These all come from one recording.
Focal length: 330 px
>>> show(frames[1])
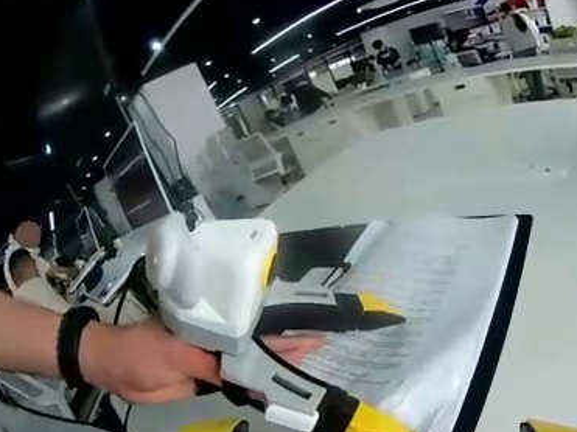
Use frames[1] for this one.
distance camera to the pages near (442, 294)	27.4 cm
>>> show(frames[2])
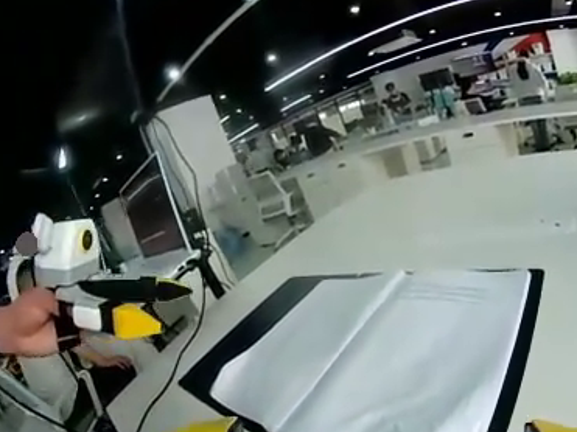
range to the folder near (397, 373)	27.4 cm
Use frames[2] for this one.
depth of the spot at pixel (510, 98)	362.3 cm
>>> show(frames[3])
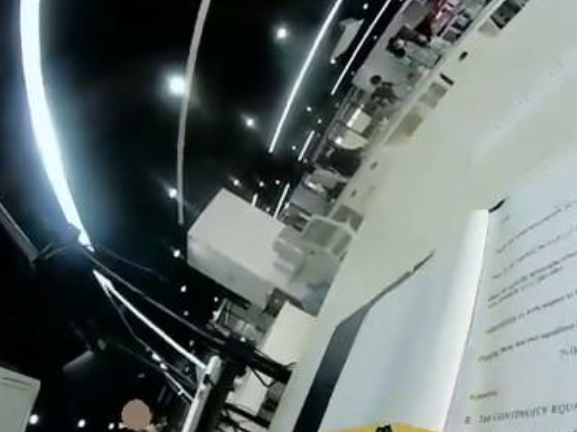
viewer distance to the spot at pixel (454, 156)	36.7 cm
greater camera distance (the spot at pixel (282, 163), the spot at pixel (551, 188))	the spot at pixel (282, 163)
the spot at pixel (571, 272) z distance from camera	8.3 cm
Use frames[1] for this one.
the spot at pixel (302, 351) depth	25.6 cm
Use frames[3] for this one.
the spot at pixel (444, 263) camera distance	21.0 cm
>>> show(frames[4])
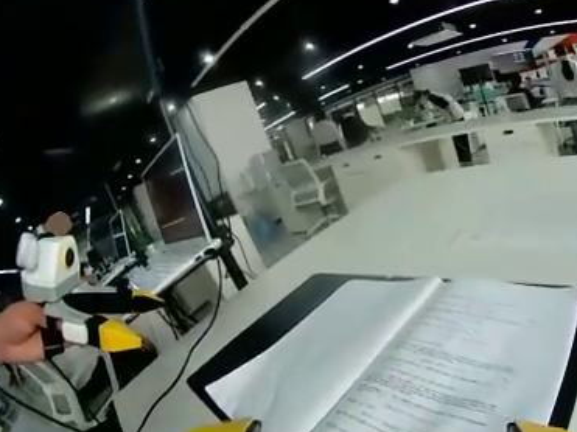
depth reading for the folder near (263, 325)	52.1 cm
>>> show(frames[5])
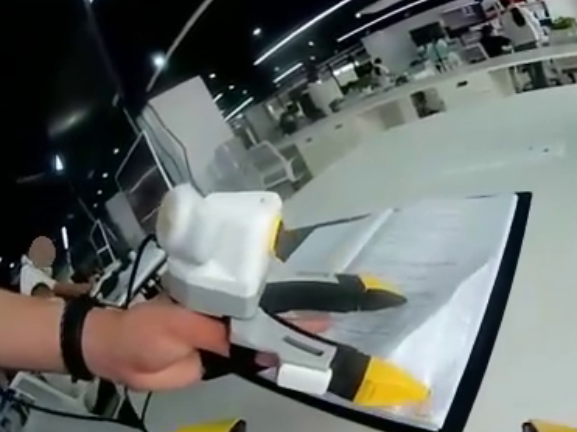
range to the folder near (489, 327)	20.0 cm
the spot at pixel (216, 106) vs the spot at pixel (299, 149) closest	the spot at pixel (299, 149)
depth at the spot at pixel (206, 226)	18.1 cm
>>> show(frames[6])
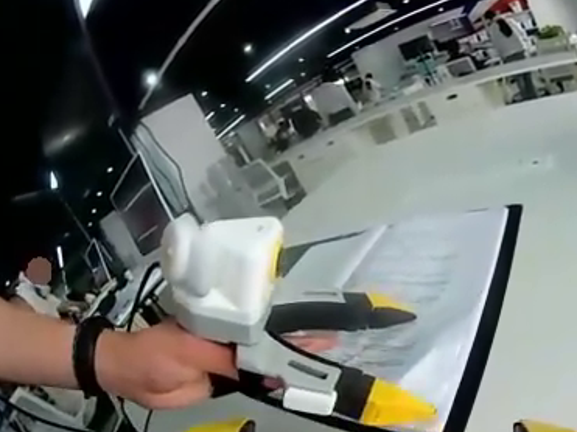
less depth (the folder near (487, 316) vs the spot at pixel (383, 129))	the folder near (487, 316)
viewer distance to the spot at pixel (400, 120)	325.5 cm
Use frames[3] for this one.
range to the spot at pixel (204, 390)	44.1 cm
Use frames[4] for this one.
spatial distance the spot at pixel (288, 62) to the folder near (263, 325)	532.3 cm
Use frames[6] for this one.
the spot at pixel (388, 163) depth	88.9 cm
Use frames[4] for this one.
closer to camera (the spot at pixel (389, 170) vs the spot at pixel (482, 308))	the spot at pixel (482, 308)
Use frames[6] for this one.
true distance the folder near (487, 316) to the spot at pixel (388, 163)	71.5 cm
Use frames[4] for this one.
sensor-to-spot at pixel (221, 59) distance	447.0 cm
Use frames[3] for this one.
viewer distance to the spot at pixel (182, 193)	441.0 cm
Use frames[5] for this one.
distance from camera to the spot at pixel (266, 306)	25.3 cm
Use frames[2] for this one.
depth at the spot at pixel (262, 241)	397.5 cm
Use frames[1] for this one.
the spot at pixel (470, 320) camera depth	22.5 cm
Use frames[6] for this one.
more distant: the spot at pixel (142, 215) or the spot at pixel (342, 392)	the spot at pixel (142, 215)
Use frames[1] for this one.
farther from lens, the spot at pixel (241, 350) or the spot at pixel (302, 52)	the spot at pixel (302, 52)
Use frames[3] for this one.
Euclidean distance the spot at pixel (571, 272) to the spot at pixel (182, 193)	461.9 cm
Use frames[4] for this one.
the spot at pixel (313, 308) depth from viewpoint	50.0 cm
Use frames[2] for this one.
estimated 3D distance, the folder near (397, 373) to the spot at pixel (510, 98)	478.3 cm
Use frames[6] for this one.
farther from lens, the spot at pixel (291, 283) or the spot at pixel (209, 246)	the spot at pixel (291, 283)
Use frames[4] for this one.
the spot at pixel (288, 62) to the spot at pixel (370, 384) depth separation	481.9 cm
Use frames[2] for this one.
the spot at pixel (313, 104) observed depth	541.6 cm
